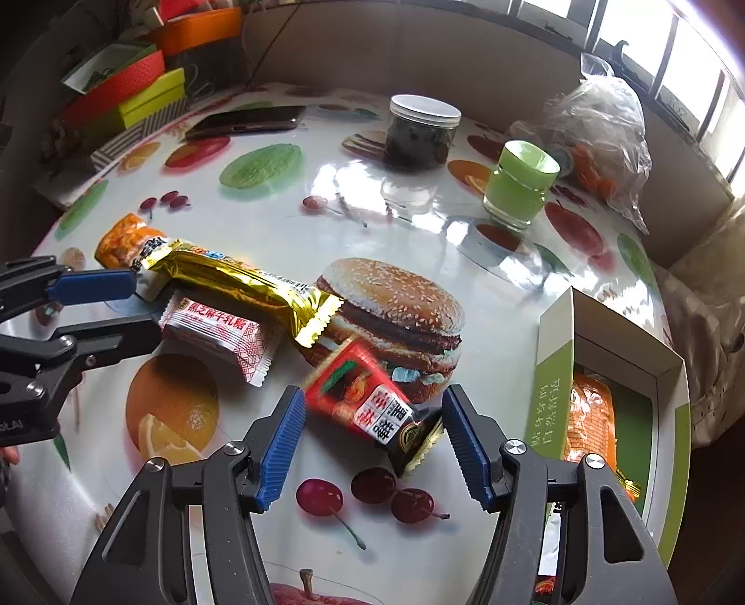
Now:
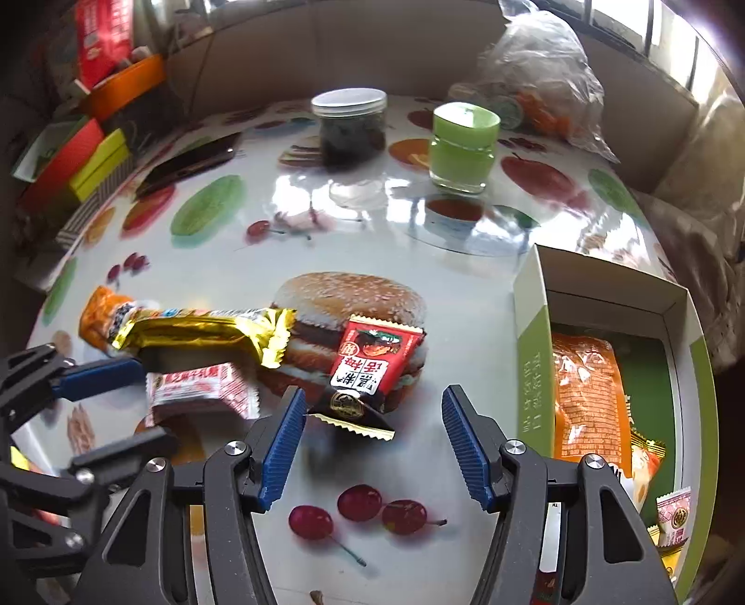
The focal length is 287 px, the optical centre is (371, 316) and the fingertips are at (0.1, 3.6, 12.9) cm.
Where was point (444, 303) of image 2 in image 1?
[476, 317]
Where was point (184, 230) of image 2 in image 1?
[234, 182]
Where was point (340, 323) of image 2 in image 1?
[385, 311]
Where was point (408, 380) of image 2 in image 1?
[439, 379]
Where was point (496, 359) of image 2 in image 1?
[514, 377]
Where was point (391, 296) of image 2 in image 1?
[435, 299]
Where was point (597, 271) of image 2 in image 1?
[613, 323]
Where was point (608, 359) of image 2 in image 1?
[606, 402]
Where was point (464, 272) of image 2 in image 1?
[497, 295]
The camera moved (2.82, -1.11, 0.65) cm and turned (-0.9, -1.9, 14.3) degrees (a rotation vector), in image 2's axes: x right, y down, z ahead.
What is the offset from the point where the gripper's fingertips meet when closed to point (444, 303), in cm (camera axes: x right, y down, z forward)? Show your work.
Same point in image 1: (476, 317)
Lens distortion: too large to triangulate
Depth by eye ≈ 15.7 cm
Right of the camera = (x - centre x) * depth / focal length = (444 - 371) * 15.7 / 287 = 4.0 cm
Down from the camera = (y - centre y) * depth / focal length = (303 - 316) * 15.7 / 287 = -0.7 cm
Offset = (right, down, depth) - fingertips = (4.0, -0.7, 15.7) - (0.1, 3.6, 12.9) = (3.9, -4.3, 2.8) cm
Is that point where the fingertips would close? no
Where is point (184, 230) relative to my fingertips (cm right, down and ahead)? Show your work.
Same point in image 1: (234, 182)
Lens distortion: too large to triangulate
Depth by eye ≈ 21.2 cm
Right of the camera ≈ -17.1 cm
Down from the camera ≈ -7.9 cm
Offset = (right, down, depth) - fingertips = (-17.1, -7.9, 21.2) - (0.1, 3.6, 12.9) = (-17.2, -11.5, 8.3) cm
Is that point where the fingertips would close? no
